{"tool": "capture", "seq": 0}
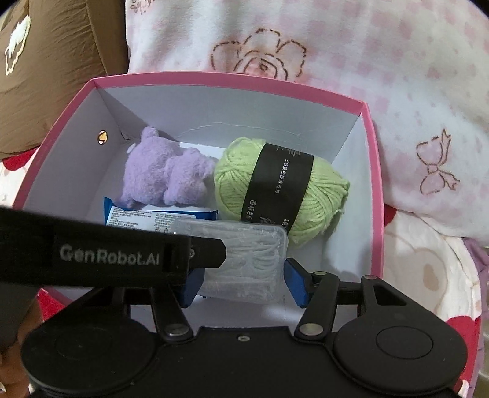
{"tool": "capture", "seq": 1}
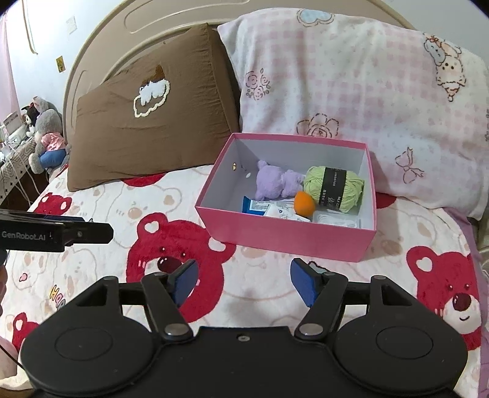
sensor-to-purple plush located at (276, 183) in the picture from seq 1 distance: 46.2 cm.
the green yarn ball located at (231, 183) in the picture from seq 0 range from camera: 17.9 cm.
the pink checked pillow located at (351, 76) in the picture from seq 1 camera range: 35.3 cm.
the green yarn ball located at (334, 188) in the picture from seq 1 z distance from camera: 39.4 cm.
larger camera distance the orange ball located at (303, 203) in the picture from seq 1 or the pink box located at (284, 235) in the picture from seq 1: The orange ball.
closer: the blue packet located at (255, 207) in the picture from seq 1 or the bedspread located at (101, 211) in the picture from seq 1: The blue packet.
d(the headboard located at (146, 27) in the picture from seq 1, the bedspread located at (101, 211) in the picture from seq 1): 55.6 cm.
